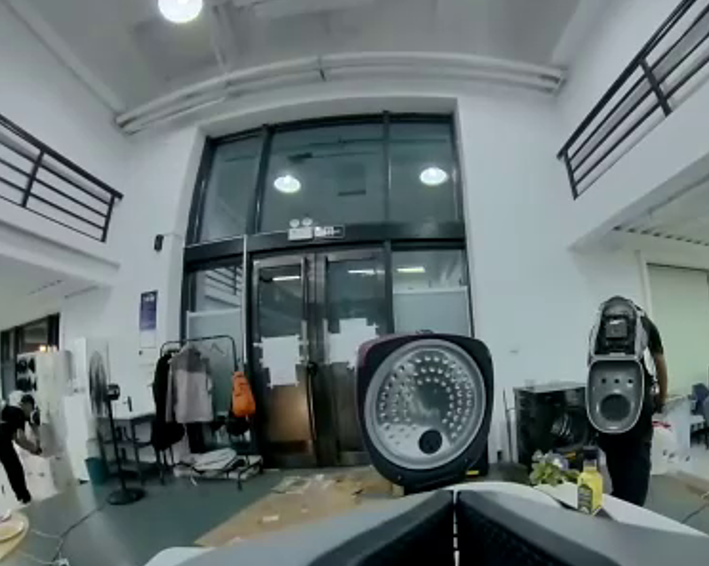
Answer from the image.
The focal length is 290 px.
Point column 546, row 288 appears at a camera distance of 2.64 metres.
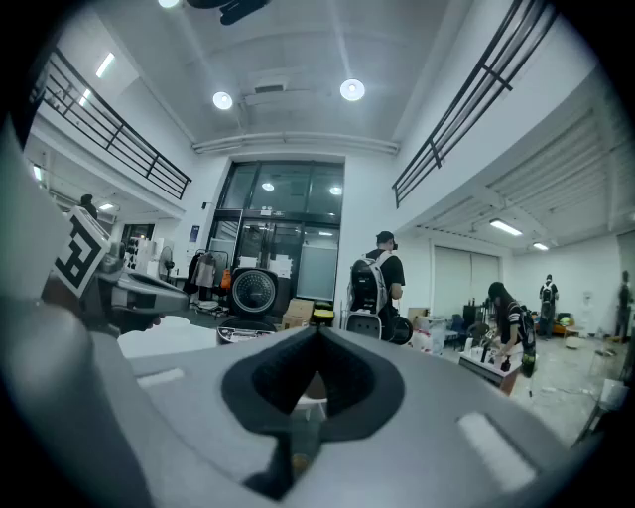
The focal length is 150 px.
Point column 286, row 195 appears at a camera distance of 3.80 metres.
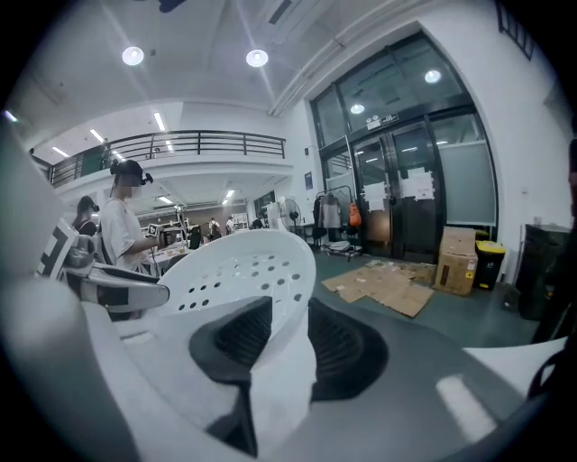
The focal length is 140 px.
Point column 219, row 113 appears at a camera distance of 2.96 metres.
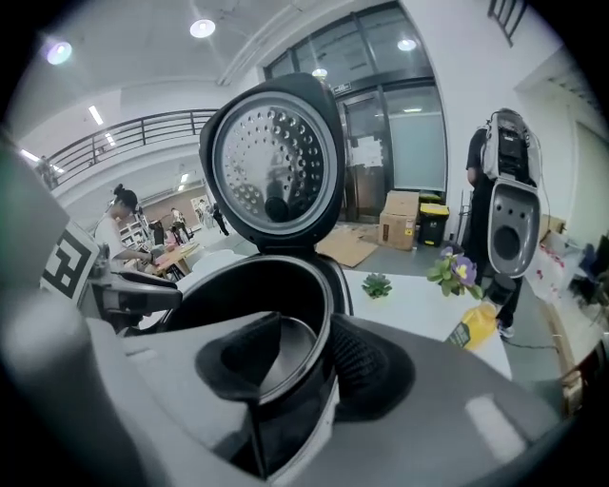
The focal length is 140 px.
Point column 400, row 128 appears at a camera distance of 1.68 metres.
